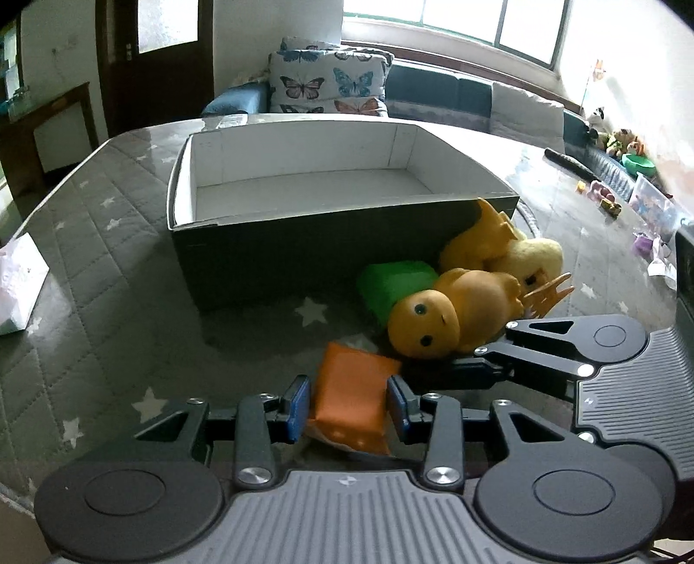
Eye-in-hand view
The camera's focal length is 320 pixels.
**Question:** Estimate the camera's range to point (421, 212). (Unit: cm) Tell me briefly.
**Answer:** Seen from the camera, point (421, 212) lies at a depth of 20.9 cm.

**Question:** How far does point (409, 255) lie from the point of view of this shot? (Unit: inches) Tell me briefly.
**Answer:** From the lens, point (409, 255) is about 9.4 in away.

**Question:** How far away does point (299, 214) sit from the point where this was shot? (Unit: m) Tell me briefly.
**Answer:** From the lens, point (299, 214) is about 0.178 m away.

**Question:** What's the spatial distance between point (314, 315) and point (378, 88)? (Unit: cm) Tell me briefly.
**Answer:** Taking depth into account, point (314, 315) and point (378, 88) are 159.8 cm apart.

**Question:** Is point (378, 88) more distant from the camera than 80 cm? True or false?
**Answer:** True.

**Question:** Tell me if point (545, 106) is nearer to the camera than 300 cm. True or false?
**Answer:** True.

